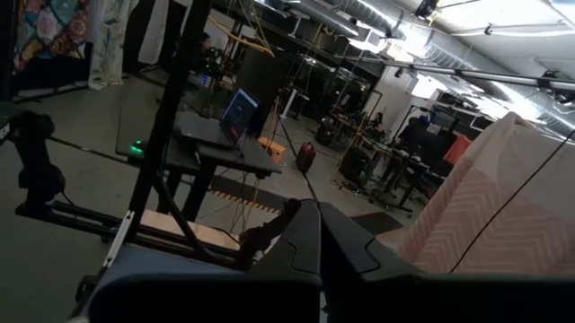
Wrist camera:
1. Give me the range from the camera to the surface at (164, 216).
100.5 centimetres
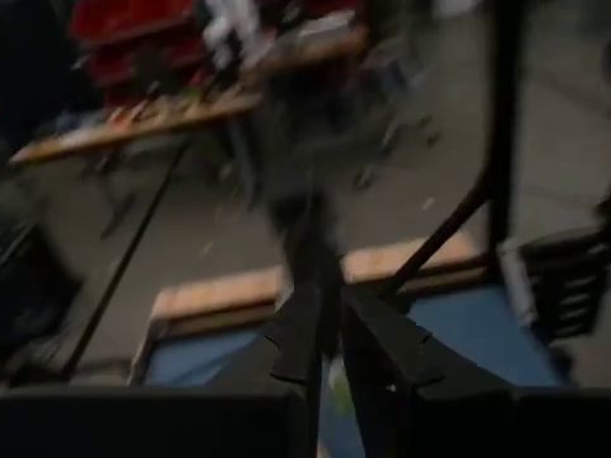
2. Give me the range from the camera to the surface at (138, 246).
292.6 centimetres
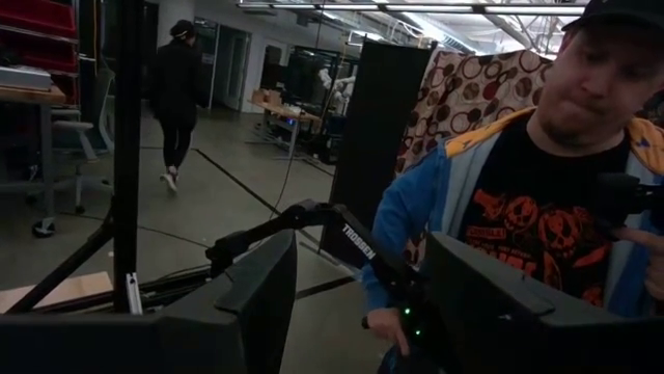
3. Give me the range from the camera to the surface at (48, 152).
221.7 centimetres
